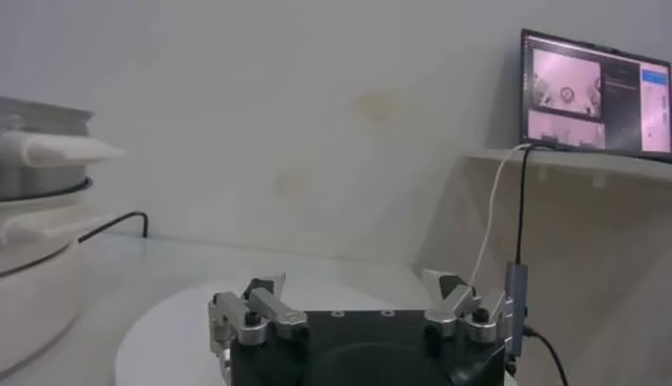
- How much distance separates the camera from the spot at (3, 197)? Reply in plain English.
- Roughly 24.7 cm from the viewpoint.
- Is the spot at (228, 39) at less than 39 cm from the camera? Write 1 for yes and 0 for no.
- 0
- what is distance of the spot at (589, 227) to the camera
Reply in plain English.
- The spot at (589, 227) sits about 69.9 cm away.
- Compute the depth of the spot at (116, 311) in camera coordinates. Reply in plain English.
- Approximately 39.4 cm.
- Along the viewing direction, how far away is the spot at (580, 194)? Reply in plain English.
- It's roughly 68.7 cm from the lens.
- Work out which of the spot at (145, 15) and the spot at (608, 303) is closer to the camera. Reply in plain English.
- The spot at (145, 15) is in front.
